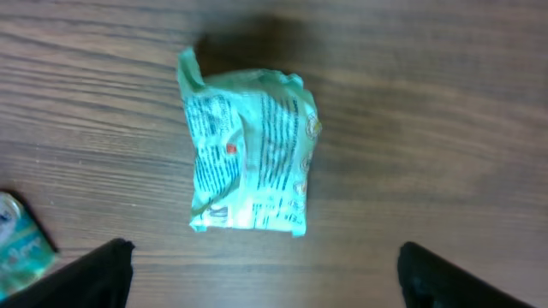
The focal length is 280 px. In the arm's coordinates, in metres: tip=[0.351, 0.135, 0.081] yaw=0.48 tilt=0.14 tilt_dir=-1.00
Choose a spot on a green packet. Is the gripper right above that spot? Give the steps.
Green packet: at (253, 124)
Spot straight below the gripper: (270, 169)
Error right in the picture ≈ -0.007 m
Error up in the picture ≈ 0.023 m
Picture right, in the arm's axes = (cos(yaw), sin(yaw)) = (cos(0.48), sin(0.48)) = (0.887, 0.462)
Picture up, in the arm's axes = (-sin(yaw), cos(yaw)) = (-0.462, 0.887)
Move = error right * picture right + error up * picture up = -0.007 * (0.887, 0.462) + 0.023 * (-0.462, 0.887) = (-0.017, 0.017) m
Target = tip + move = (0.351, 0.135) + (-0.017, 0.017) = (0.334, 0.152) m
Length of the move = sqrt((-0.017)^2 + 0.017^2) = 0.024 m
Lined up (within 0.02 m)? 0.024 >= 0.02, so no
